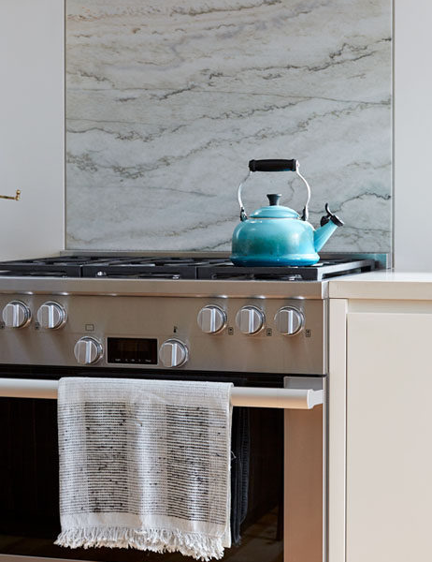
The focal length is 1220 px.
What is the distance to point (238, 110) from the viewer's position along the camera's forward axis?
3.27 meters

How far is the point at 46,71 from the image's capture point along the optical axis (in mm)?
3428

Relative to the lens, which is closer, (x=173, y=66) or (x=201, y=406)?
(x=201, y=406)

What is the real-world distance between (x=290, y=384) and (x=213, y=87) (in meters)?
1.02

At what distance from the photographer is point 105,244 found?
134 inches

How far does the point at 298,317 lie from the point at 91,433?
52 cm

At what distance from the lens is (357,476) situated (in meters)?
2.62

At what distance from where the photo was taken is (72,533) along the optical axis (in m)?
2.66

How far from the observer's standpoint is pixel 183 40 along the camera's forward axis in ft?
10.9

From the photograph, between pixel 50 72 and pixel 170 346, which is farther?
pixel 50 72

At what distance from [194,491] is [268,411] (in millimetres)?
230

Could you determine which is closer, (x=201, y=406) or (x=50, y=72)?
(x=201, y=406)

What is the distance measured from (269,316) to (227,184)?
0.77 metres

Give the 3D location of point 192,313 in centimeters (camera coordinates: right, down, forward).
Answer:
(-5, 7, 264)

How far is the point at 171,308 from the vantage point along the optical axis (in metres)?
2.66

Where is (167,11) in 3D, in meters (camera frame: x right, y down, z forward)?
(-0.13, -0.73, 3.32)

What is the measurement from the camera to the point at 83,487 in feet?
8.72

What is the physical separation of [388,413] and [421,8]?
3.75 ft

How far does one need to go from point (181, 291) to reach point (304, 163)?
74cm

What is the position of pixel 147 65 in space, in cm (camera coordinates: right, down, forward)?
(-19, -59, 334)

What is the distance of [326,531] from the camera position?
2633 millimetres
